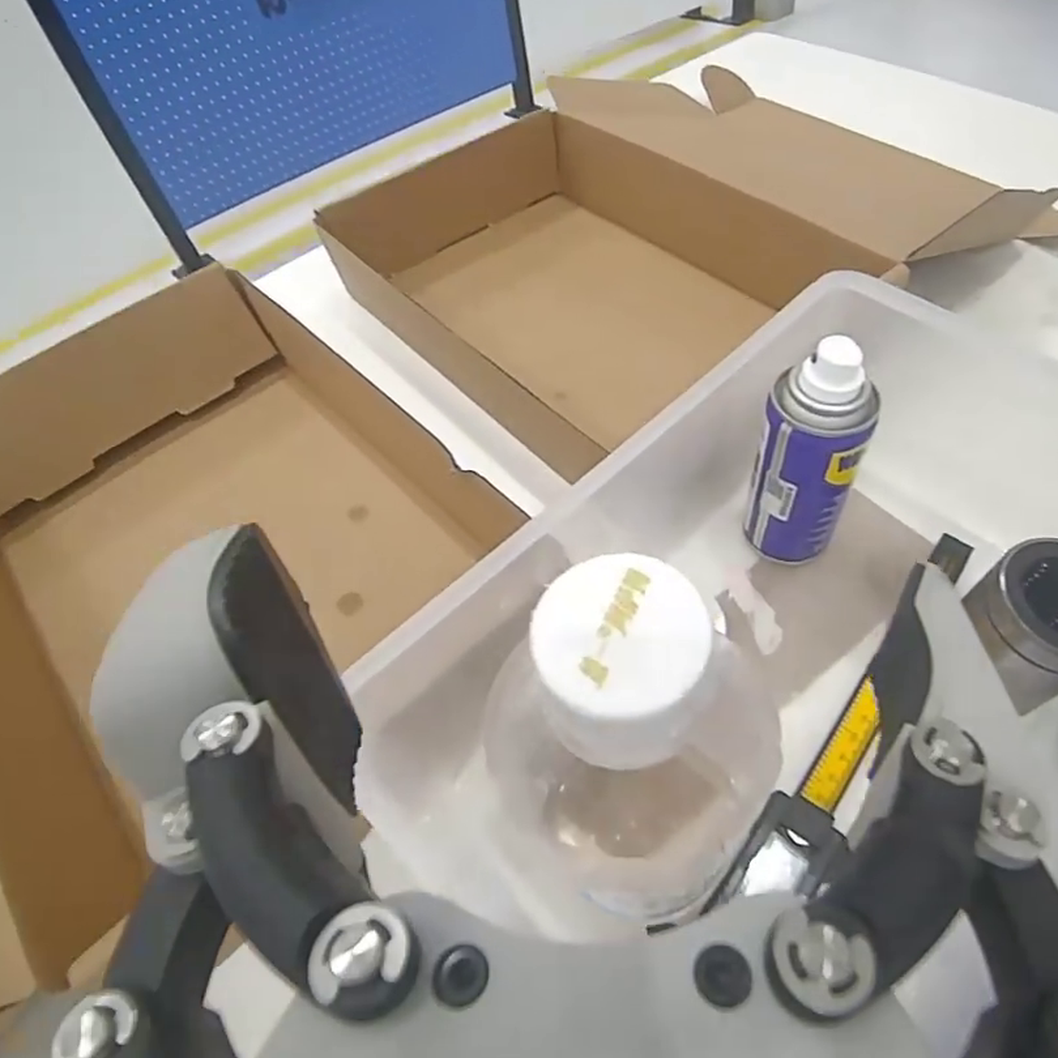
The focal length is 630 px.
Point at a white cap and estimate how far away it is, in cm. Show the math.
Location: (832, 375)
Edge pixels: (815, 400), (854, 341)
Span in the image = √((854 − 815)² + (400 − 341)²) = 71 px
Real span ≈ 2.5 cm
Distance = focal length × real span ÷ span in the image = 630 × 2.5 ÷ 71 = 22.2 cm
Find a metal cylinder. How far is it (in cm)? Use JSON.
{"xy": [1041, 585], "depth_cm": 23.7}
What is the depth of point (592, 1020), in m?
0.06
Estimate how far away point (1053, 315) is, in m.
0.41
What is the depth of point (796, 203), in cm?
39.1
